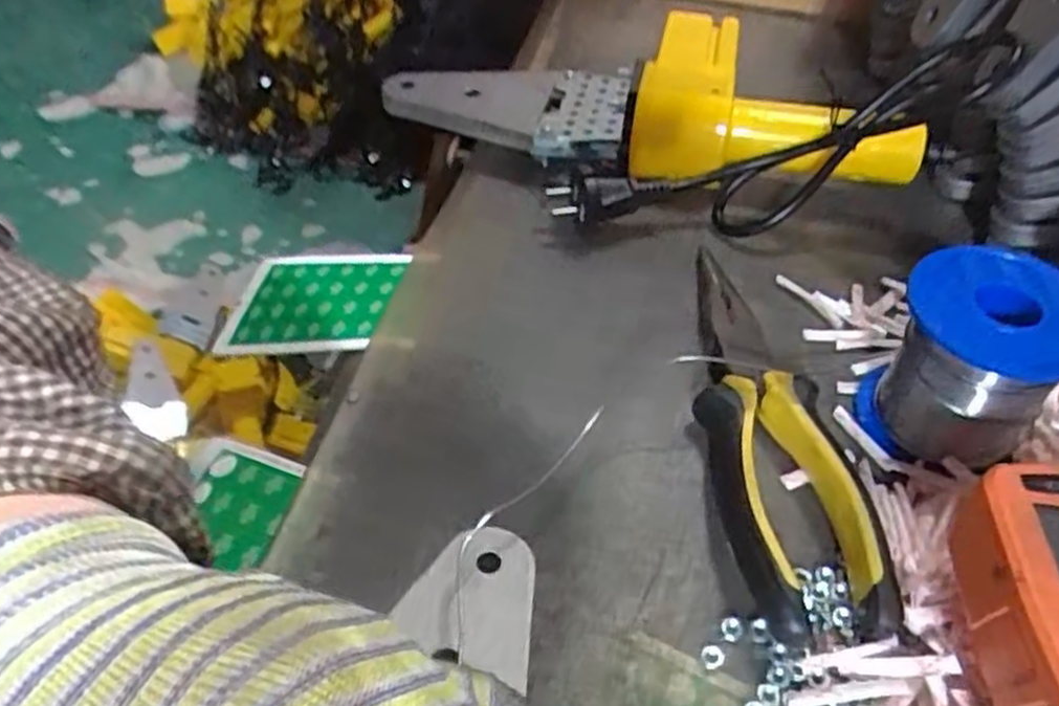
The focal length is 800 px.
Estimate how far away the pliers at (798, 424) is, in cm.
29.0
